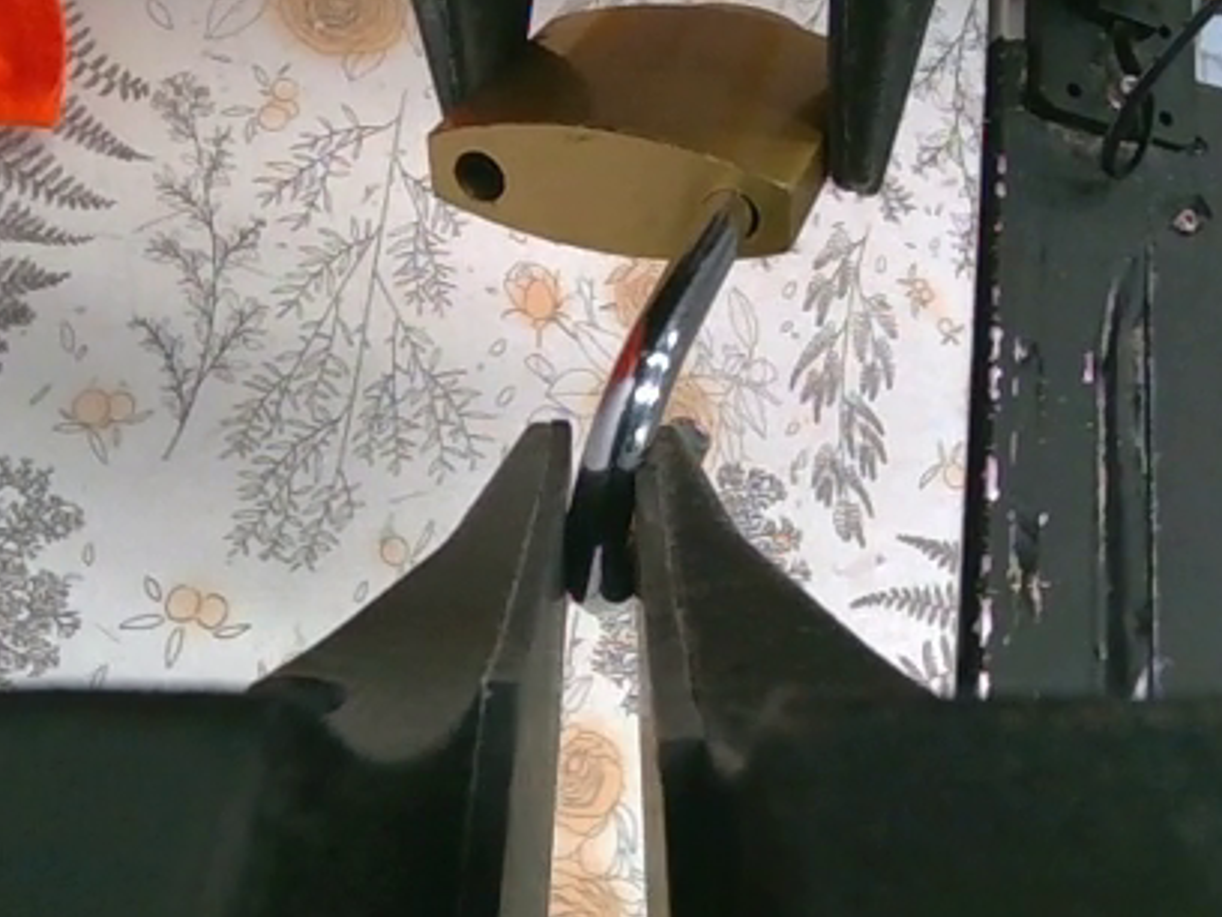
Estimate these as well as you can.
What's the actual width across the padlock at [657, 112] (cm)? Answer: 4.8
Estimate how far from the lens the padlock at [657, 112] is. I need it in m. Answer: 0.156
